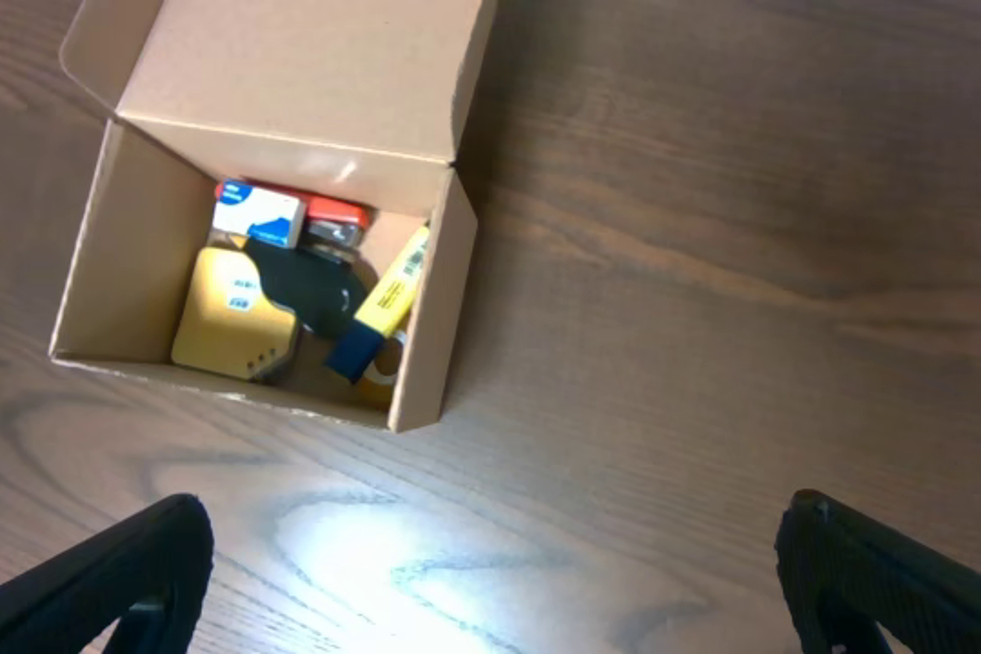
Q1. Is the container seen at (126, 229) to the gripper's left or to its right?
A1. left

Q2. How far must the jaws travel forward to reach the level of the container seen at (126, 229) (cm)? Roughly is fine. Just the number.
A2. 26

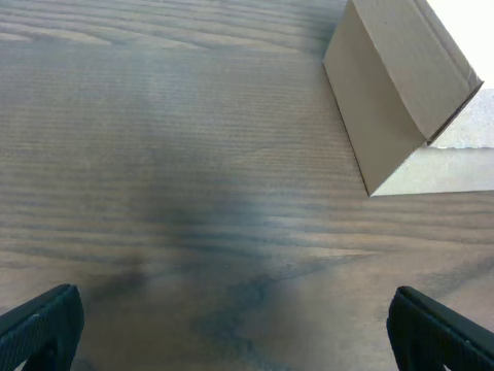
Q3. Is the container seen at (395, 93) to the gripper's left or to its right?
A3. right

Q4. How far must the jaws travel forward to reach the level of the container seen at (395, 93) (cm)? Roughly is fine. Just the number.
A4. 12

